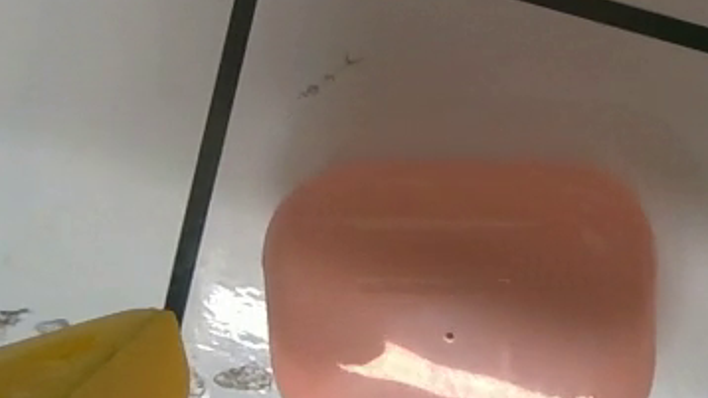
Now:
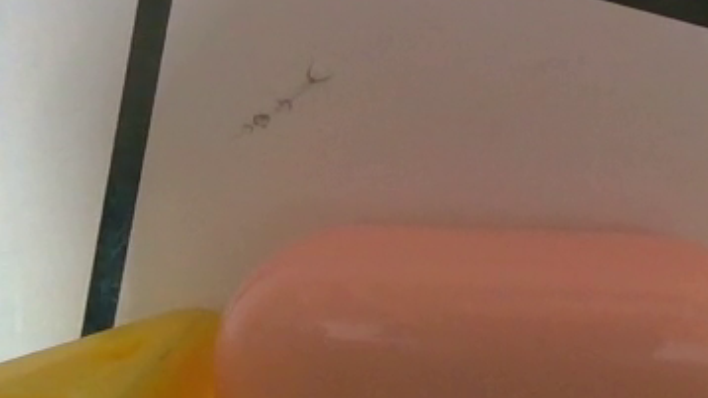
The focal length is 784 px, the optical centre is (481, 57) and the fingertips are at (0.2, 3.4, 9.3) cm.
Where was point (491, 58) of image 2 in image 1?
[476, 49]
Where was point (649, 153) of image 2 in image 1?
[585, 118]
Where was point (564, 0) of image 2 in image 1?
[526, 10]
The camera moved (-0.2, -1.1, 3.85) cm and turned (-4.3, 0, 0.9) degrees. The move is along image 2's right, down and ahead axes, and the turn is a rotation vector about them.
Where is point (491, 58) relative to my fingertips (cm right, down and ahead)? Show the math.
In image 1: (476, 49)
Lens distortion: small
Corrected for the turn = (476, 49) rotated by (4.3, 0, -0.9) degrees = (475, -10)
Shift in y = -10 − 58 = -68 px
Pixels from centre = -10 − 57 = -67 px
Depth = (focal length × move down − pixels from centre × move ahead) ÷ shift = (784 × (-1.1) − (-67) × 3.85) ÷ (-68) = (-862.4 − (-257.95)) ÷ (-68) = -604.45 ÷ (-68) = 8.9 cm
Right of the camera = (x − centre x) × depth ÷ focal length = (491 − 481) × 8.9 ÷ 784 = 0.1 cm
Down from the camera = (y − centre y) × depth ÷ focal length = (58 − 57) × 8.9 ÷ 784 = 0.0 cm
From the fingertips = (right, down, depth) − fingertips = (0.1, 0.0, 8.9) − (0.2, 3.4, 9.3) = (-0.1, -3.4, -0.4) cm
Between the fingers? no
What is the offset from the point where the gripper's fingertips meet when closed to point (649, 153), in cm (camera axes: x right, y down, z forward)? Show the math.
In image 1: (585, 118)
Lens distortion: small
Corrected for the turn = (585, 118) rotated by (4.3, 0, -0.9) degrees = (585, 57)
Shift in y = 57 − 153 = -96 px
Pixels from centre = 57 − 57 = 0 px
Depth = (focal length × move down − pixels from centre × move ahead) ÷ shift = (784 × (-1.1) − 0 × 3.85) ÷ (-96) = (-862.4 − 0) ÷ (-96) = -862.4 ÷ (-96) = 9.0 cm
Right of the camera = (x − centre x) × depth ÷ focal length = (649 − 481) × 9.0 ÷ 784 = 1.9 cm
Down from the camera = (y − centre y) × depth ÷ focal length = (153 − 57) × 9.0 ÷ 784 = 1.1 cm
From the fingertips = (right, down, depth) − fingertips = (1.9, 1.1, 9.0) − (0.2, 3.4, 9.3) = (1.7, -2.3, -0.3) cm
Between the fingers? no
